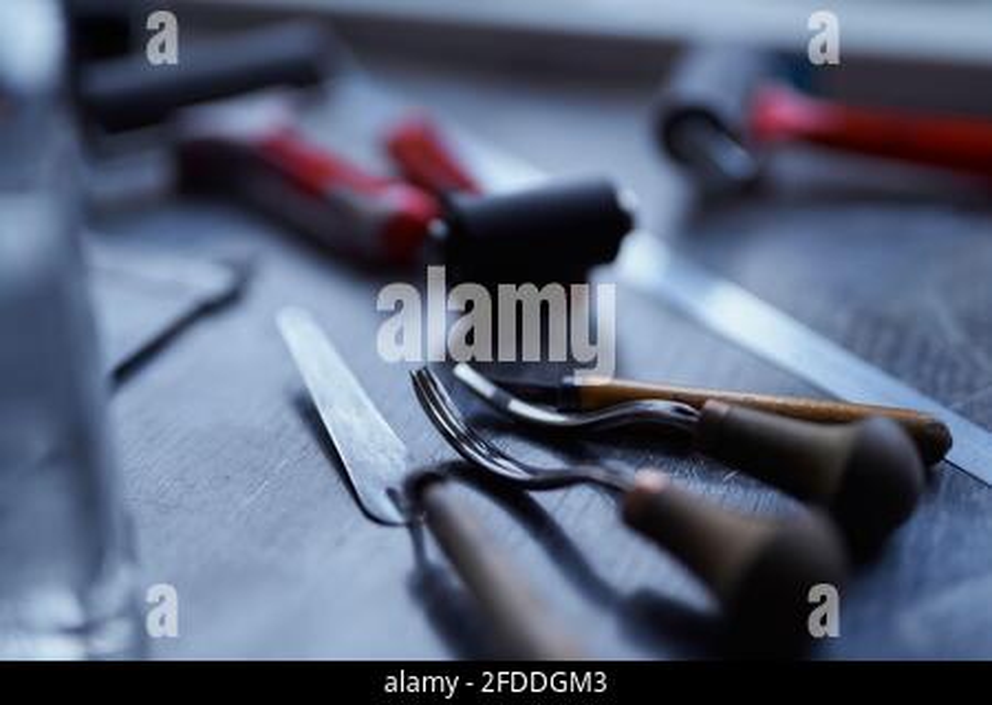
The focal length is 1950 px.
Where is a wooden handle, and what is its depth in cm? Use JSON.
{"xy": [779, 406], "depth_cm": 49.2}
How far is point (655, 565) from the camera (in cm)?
46.2
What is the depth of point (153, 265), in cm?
59.2
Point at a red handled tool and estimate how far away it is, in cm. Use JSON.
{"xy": [305, 183], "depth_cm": 62.5}
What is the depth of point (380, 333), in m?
0.562
